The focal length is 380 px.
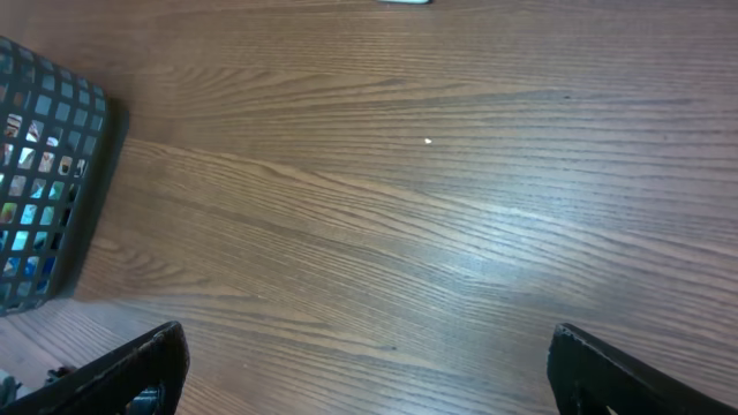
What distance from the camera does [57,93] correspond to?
486 mm

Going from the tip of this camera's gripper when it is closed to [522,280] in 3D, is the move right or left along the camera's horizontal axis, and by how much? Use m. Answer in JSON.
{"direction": "right", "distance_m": 0.145}

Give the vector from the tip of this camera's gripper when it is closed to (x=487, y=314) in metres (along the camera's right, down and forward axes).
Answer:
(0.114, 0.067, 0.255)

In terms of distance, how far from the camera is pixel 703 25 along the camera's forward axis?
12.47 inches

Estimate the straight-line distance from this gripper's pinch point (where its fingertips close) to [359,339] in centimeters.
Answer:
31.9

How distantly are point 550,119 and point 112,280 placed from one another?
623mm

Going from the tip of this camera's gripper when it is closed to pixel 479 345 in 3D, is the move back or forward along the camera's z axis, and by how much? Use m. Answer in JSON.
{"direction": "forward", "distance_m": 0.254}

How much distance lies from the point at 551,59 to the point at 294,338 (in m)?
0.398

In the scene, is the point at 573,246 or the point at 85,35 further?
the point at 85,35

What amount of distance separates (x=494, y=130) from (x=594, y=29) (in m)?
0.129

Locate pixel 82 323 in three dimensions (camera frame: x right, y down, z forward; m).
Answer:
(-0.435, 0.181, 0.569)

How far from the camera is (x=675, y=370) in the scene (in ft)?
0.956

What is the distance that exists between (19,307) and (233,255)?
0.330 metres

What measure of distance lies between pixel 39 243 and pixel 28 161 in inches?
4.57

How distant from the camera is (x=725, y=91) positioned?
0.304 meters

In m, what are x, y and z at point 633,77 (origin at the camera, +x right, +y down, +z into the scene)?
(0.240, -0.114, 0.331)

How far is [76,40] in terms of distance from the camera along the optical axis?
69.2cm

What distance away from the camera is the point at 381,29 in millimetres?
439

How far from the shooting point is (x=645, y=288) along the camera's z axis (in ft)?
1.004

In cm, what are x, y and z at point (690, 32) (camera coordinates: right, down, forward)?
(28.0, -14.9, 32.0)

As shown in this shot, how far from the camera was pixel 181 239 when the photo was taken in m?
0.515

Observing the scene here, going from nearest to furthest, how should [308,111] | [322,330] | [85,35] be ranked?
[322,330], [308,111], [85,35]

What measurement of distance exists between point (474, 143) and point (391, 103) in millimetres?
105

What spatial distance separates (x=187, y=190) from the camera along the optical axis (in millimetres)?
523

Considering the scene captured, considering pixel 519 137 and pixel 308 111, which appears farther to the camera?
pixel 308 111

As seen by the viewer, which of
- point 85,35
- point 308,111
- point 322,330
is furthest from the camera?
point 85,35
